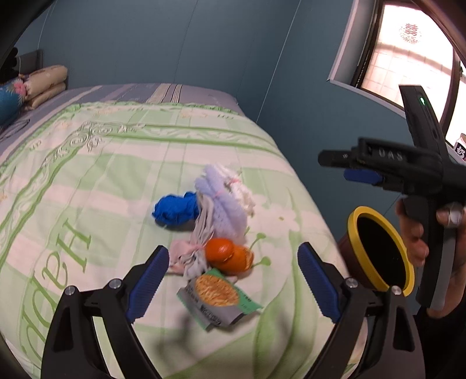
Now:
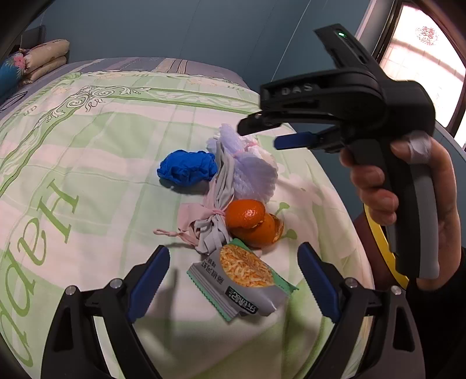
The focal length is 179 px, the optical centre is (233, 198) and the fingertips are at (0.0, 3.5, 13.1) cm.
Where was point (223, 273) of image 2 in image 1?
[198, 295]
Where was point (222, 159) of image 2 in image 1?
[201, 204]
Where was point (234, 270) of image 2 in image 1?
[204, 293]
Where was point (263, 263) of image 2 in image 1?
[234, 287]
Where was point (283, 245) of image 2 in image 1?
[258, 271]
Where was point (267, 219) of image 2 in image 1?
[237, 253]
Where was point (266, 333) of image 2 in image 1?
[239, 341]
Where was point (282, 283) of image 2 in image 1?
[247, 303]
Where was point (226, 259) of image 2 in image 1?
[200, 285]
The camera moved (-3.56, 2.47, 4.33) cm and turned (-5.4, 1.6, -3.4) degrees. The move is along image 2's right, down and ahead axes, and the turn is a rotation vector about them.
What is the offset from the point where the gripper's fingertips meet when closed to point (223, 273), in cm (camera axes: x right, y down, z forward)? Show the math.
Match in image 1: (198, 295)
Lens distortion: too large to triangulate
Depth by eye ≈ 11.2 cm
Right of the camera ≈ -0.6 cm
Down from the camera ≈ 5.0 cm
Offset = (right, down, depth) - fingertips = (-0.6, 5.0, 11.2) - (0.0, 3.5, 13.1) = (-0.6, 1.5, -1.9) cm
Between the fingers? yes
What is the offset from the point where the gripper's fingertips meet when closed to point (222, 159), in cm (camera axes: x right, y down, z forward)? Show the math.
Match in image 1: (201, 204)
Lens distortion: small
Corrected for the turn = (201, 204) rotated by (5.4, -1.6, 3.4) degrees = (196, 185)
Shift in x = 196 - 222 = -26 px
Pixels from centre = 196 - 233 = -37 px
Depth = (focal length × move right - pixels from centre × move ahead) / shift = (179 × (-3.56) - (-37) × 4.33) / (-26) = (-637.24 - (-160.21)) / (-26) = -477.03 / (-26) = 18.3 cm
Right of the camera = (x - centre x) × depth / focal length = (222 - 233) × 18.3 / 179 = -1.1 cm
Down from the camera = (y - centre y) × depth / focal length = (159 - 198) × 18.3 / 179 = -4.0 cm
Offset = (right, down, depth) - fingertips = (-1.1, -4.0, 18.3) - (0.0, 3.5, 13.1) = (-1.1, -7.5, 5.2) cm
Between the fingers? no
